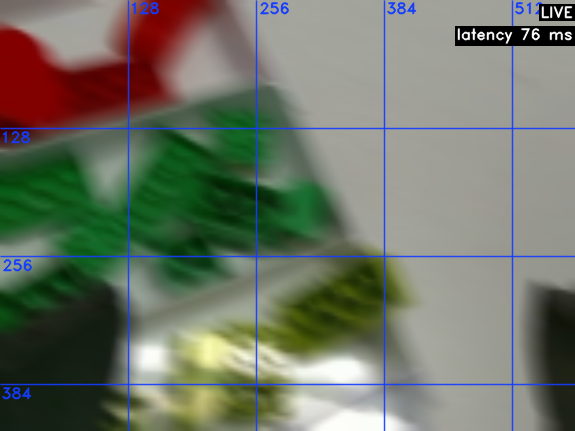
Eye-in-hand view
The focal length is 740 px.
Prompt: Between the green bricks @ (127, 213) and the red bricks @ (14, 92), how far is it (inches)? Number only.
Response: 3.3

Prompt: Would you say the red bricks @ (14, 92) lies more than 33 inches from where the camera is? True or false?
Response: false

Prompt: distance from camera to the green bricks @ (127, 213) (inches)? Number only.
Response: 16.1

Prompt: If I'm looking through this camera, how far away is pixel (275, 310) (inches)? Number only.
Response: 16.2

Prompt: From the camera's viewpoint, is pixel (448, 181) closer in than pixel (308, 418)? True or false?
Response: false

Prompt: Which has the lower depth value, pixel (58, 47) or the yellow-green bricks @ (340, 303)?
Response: yellow-green bricks @ (340, 303)

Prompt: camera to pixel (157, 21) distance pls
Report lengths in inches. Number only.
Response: 17.7

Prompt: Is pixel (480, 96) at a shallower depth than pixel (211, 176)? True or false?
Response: false

